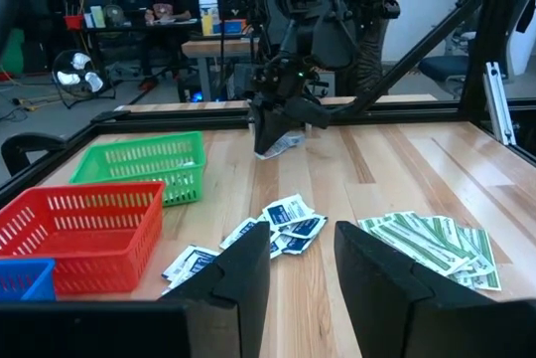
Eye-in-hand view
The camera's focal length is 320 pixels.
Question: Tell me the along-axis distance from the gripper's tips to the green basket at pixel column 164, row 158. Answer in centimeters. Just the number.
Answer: 35.9

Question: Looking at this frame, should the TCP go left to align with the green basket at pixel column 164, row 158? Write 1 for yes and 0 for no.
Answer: 1

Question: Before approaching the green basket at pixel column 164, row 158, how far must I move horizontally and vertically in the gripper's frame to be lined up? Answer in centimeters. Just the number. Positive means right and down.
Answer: [-17.5, 7.3]

